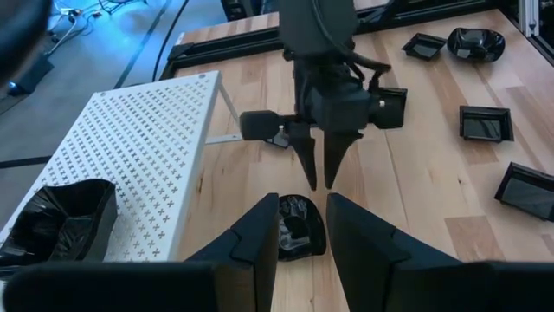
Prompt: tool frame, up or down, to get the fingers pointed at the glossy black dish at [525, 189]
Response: down

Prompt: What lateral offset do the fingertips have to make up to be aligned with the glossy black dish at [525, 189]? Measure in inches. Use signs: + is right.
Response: 11.3

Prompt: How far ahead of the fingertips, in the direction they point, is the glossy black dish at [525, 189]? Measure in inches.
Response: 8.1

